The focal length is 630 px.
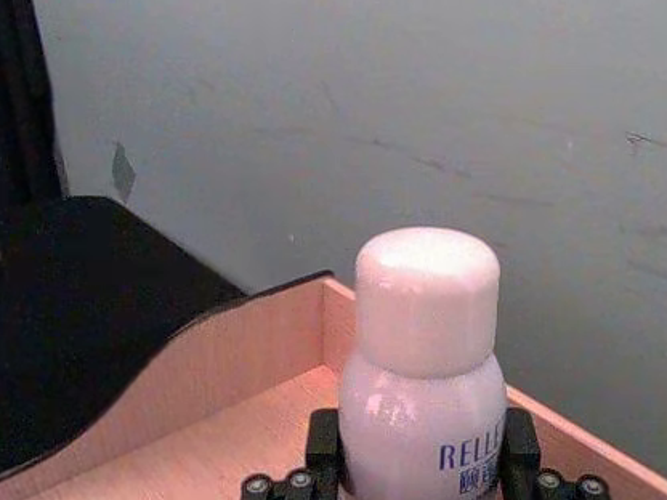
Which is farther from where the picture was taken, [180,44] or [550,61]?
[180,44]

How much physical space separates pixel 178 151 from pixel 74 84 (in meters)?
0.27

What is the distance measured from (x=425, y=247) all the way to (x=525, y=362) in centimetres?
25.7

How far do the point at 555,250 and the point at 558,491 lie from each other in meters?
0.21

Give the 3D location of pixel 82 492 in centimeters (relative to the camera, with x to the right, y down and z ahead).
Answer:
(-10.4, 10.1, 27.4)

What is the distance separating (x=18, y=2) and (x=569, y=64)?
2.582 feet

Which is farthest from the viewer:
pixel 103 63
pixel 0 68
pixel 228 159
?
pixel 0 68

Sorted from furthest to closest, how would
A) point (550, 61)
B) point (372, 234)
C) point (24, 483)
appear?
point (372, 234), point (550, 61), point (24, 483)

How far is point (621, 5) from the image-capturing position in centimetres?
26.1

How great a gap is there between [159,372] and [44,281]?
1.261ft

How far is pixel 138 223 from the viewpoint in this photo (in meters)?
0.75

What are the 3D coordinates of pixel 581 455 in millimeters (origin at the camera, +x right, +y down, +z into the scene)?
(89, 74, 221)

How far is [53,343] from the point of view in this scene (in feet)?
1.72

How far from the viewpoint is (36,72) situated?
0.87 meters

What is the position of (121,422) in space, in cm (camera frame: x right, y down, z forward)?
(-9.2, 7.6, 28.7)

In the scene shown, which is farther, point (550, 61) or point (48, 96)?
point (48, 96)

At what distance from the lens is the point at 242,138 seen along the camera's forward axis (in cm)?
54.1

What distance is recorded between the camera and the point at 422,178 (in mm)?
388

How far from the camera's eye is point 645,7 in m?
0.25

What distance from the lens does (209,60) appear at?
54.5 cm

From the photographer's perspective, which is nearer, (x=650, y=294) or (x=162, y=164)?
(x=650, y=294)

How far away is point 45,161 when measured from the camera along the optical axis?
92.8 centimetres

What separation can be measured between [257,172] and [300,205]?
0.198 feet
